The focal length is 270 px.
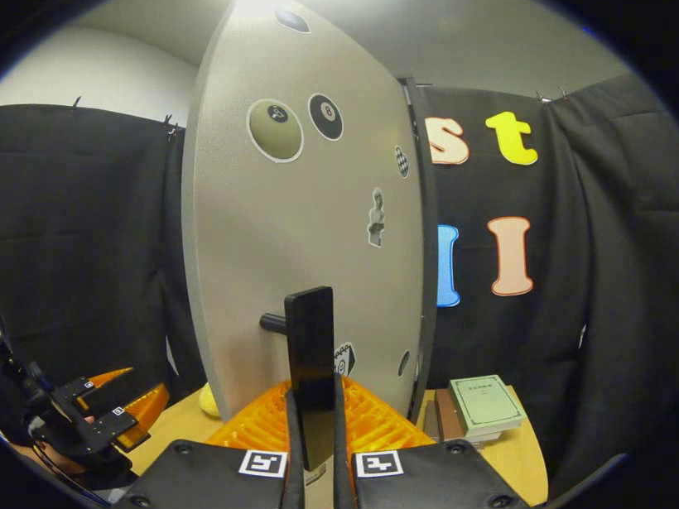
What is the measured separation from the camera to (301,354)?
0.369 feet

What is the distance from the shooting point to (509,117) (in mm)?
710

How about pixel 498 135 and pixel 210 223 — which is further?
pixel 498 135

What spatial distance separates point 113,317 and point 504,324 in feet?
4.22

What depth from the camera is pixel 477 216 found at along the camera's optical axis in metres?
0.76

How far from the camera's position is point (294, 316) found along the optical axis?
11.0 centimetres

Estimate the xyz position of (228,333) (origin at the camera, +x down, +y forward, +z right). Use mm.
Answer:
(44, 116, -54)

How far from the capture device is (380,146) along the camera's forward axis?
0.26 m

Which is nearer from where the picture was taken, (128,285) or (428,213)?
(428,213)

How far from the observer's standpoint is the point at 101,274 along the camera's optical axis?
59.0 cm

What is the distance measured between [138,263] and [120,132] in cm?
58.8

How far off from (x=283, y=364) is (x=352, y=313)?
8.2 cm

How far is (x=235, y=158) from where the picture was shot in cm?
12.1

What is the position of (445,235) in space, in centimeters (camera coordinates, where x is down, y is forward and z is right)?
(-6.9, 77.5, 32.8)

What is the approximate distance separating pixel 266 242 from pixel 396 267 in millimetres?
174

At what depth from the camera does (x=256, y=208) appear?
13.4 cm

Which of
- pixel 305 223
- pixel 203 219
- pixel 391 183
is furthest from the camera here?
pixel 391 183

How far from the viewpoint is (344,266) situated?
0.654 ft

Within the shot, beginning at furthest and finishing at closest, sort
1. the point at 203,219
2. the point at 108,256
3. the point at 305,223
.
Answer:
1. the point at 108,256
2. the point at 305,223
3. the point at 203,219

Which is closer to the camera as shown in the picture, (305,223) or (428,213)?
(305,223)

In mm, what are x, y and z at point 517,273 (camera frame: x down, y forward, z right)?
(59, 711, 576)

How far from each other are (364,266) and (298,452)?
0.17 meters

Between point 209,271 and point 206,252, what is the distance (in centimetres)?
1.1
